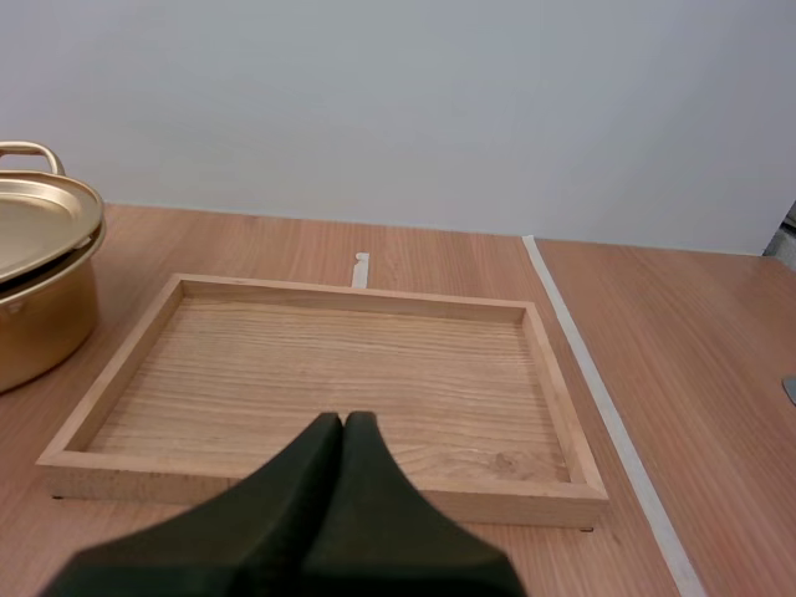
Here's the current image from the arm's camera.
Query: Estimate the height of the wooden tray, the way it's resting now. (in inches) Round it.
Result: approx. 1 inch
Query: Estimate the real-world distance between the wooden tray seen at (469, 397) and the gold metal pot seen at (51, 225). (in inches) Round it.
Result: approx. 11 inches
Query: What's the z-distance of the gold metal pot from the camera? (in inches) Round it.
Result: approx. 11 inches
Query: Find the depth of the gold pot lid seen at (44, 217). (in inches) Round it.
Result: approx. 12 inches
